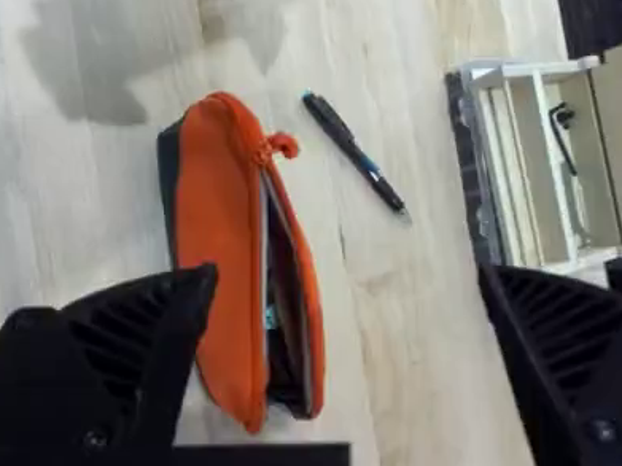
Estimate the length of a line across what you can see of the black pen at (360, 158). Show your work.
Actual size: about 13.8 cm
Edge pixels: (306, 92), (408, 216)
Apparent size = sqrt((408 - 306)^2 + (216 - 92)^2) = 161 px
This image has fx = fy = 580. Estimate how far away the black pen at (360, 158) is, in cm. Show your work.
Distance from the camera = focal length * actual size / apparent size = 580 * 13.8 / 161 = 49.7 cm
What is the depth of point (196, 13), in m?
0.449
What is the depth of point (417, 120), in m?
0.536
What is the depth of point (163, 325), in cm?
14.8
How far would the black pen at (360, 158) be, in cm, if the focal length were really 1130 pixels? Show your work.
Distance from the camera = focal length * actual size / apparent size = 1130 * 13.8 / 161 = 96.9 cm
